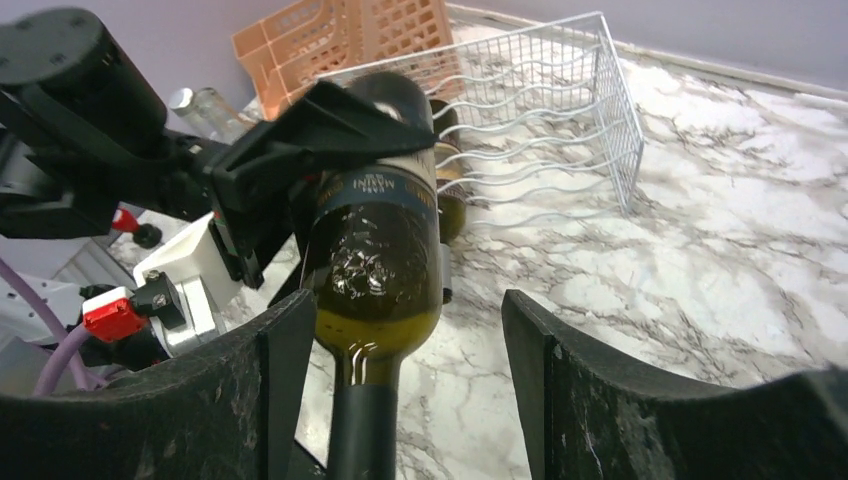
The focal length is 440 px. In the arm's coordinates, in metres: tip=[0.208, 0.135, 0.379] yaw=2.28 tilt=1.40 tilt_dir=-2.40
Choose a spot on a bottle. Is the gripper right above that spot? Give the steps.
Bottle: pixel (372, 279)
Spot straight below the gripper: (507, 428)
Error right in the picture ≈ -0.029 m
Error up in the picture ≈ 0.028 m
Picture right, in the arm's axes = (cos(yaw), sin(yaw)) = (cos(2.28), sin(2.28)) = (-0.651, 0.759)
Picture up, in the arm's axes = (-sin(yaw), cos(yaw)) = (-0.759, -0.651)
Move = error right × picture right + error up × picture up = -0.029 × (-0.651, 0.759) + 0.028 × (-0.759, -0.651) = (-0.002, -0.040) m
Target = tip + move = (0.208, 0.135) + (-0.002, -0.040) = (0.206, 0.095) m
Length of the move = √((-0.002)² + (-0.040)²) = 0.040 m
Lined up (within 0.02 m)? 0.040 ≥ 0.02, so no
